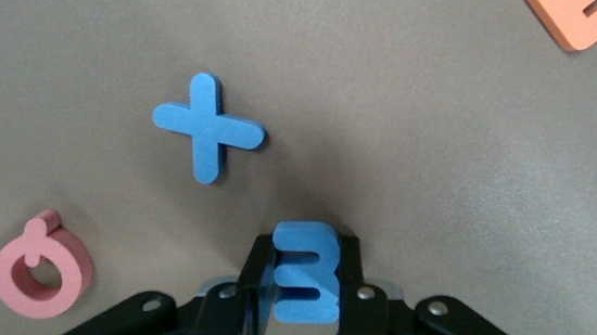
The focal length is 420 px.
> Would the pink letter seen at (40,265) make it through a 0.6 inches-wide passage?
nope
> If you measured straight from the pink letter seen at (40,265) to the blue cross-shaped letter seen at (206,127) with a ruler, what would you get? (in inches)
I get 3.4 inches.
> What's the camera's distance to the blue cross-shaped letter seen at (206,127)? (in inches)
Somewhere near 5.6 inches.
